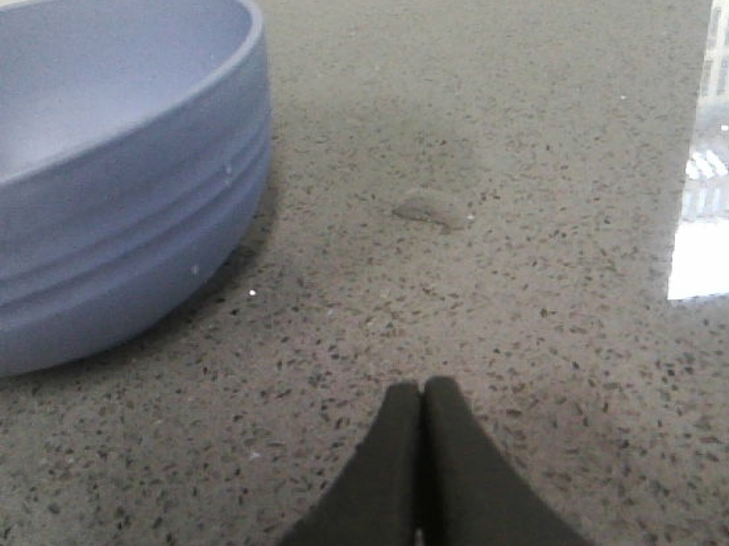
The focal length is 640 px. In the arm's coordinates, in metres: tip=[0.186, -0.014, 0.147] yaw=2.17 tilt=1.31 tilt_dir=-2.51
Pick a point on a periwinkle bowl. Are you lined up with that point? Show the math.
Periwinkle bowl: at (104, 147)
Going straight down, the gripper lands at: (452, 522)
Error right in the picture ~ -0.061 m
Error up in the picture ~ 0.048 m
Picture right, in the arm's axes = (cos(yaw), sin(yaw)) = (cos(2.17), sin(2.17)) = (-0.564, 0.826)
Picture up, in the arm's axes = (-sin(yaw), cos(yaw)) = (-0.826, -0.564)
Move = error right * picture right + error up * picture up = -0.061 * (-0.564, 0.826) + 0.048 * (-0.826, -0.564) = (-0.005, -0.077) m
New position = tip + move = (0.186, -0.014) + (-0.005, -0.077) = (0.181, -0.091) m
Distance to move = sqrt((-0.005)**2 + (-0.077)**2) = 0.077 m
Lined up (within 0.02 m)? 0.077 >= 0.02, so no
